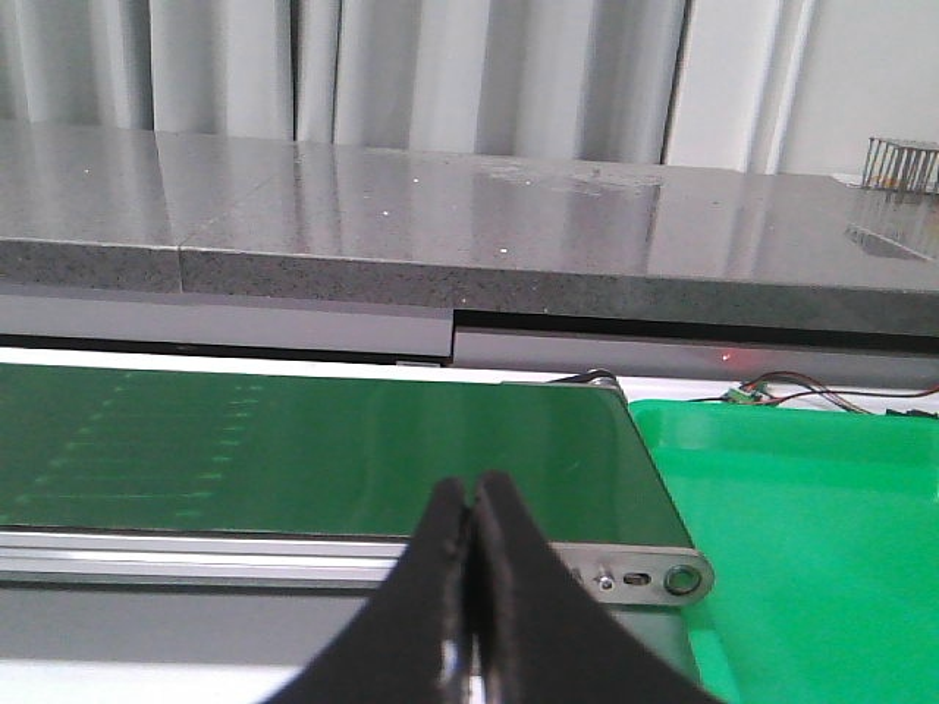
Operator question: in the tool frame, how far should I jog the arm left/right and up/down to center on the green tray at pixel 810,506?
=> Right: 217 mm and down: 198 mm.
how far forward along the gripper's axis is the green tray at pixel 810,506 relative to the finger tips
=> 305 mm.
